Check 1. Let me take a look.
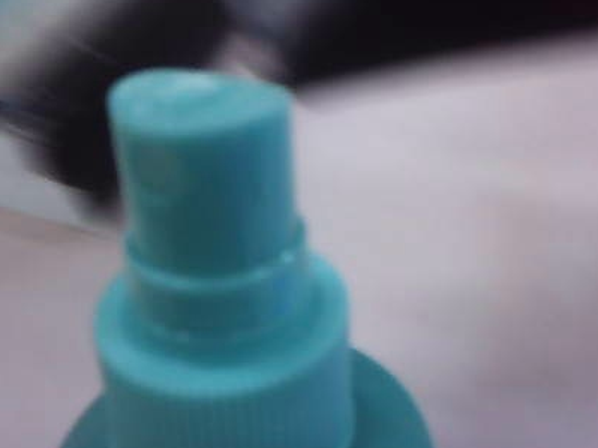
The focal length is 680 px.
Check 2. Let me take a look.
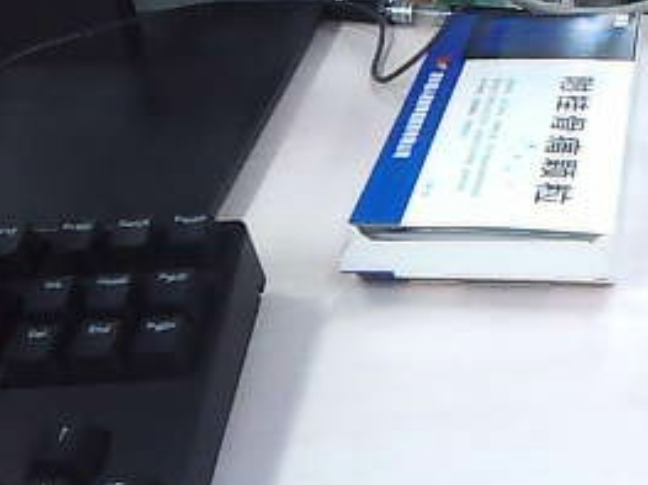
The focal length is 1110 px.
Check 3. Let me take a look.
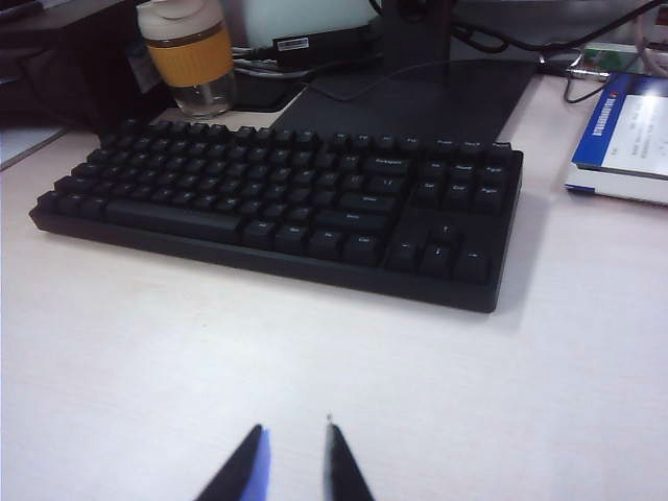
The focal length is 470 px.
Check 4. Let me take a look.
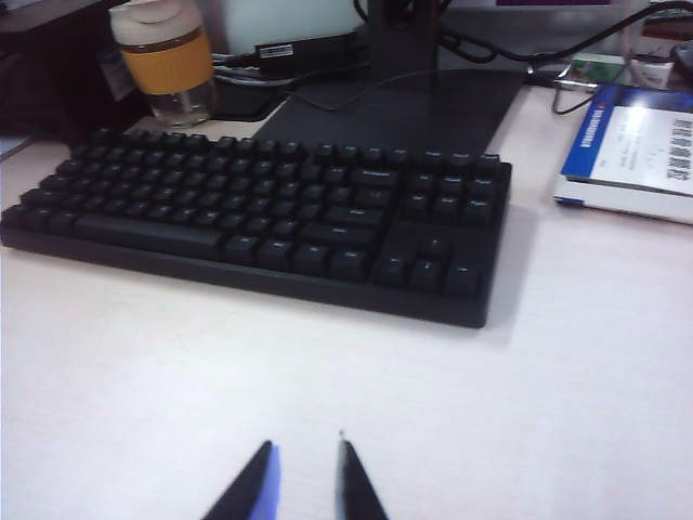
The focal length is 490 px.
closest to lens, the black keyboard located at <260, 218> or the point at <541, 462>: point at <541, 462>
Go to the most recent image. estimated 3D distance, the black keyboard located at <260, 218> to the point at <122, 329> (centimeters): 10.9
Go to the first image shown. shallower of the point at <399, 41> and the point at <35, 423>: point at <399, 41>
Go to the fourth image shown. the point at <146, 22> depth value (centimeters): 48.1
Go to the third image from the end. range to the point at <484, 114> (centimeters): 45.7
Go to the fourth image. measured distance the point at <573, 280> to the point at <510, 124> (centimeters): 23.1
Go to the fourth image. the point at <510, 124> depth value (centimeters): 48.0
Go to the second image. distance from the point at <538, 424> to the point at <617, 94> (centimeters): 17.4
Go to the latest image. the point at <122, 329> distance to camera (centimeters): 30.6
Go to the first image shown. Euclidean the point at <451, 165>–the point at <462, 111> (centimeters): 3.9
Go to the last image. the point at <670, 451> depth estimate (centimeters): 21.2
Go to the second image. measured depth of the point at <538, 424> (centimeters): 34.0
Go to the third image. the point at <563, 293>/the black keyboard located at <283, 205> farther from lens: black keyboard located at <283, 205>
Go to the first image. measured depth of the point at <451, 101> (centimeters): 33.5
